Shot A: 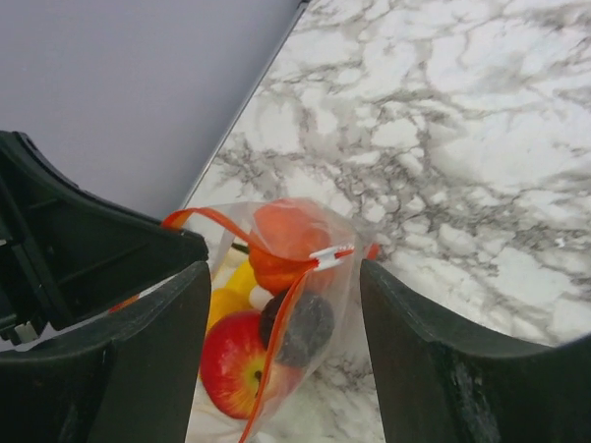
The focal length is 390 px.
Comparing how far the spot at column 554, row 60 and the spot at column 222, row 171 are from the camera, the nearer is the spot at column 554, row 60.
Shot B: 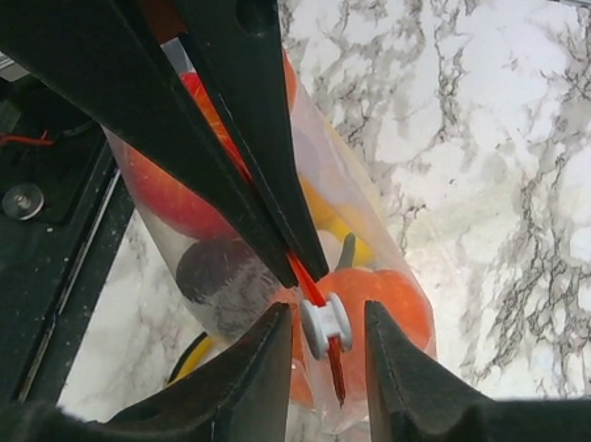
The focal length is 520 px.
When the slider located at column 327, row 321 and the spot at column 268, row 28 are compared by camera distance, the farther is the slider located at column 327, row 321.
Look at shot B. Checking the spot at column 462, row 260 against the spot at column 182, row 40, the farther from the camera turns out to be the spot at column 462, row 260.
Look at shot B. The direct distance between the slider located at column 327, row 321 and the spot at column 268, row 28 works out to 7.4 cm.
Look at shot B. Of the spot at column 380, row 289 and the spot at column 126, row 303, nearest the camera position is the spot at column 380, row 289.
